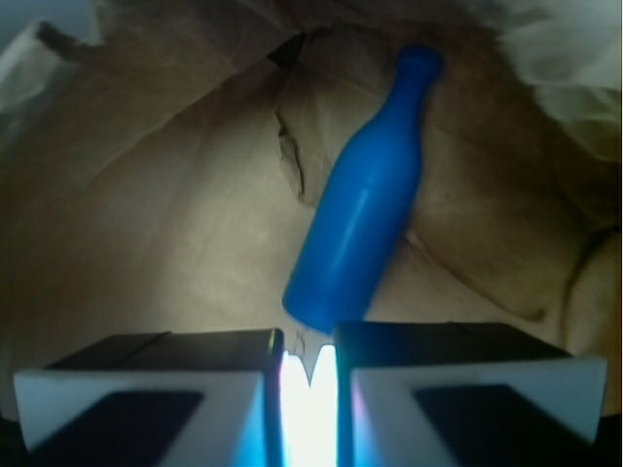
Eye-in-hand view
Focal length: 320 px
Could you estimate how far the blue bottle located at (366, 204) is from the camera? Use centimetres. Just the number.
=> 11.0
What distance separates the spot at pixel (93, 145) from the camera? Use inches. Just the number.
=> 3.6
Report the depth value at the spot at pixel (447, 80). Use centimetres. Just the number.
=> 12.7
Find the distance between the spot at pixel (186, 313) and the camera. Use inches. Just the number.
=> 6.0
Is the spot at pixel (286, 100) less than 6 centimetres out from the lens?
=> no
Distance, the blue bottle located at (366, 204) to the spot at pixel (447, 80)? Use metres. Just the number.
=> 0.067
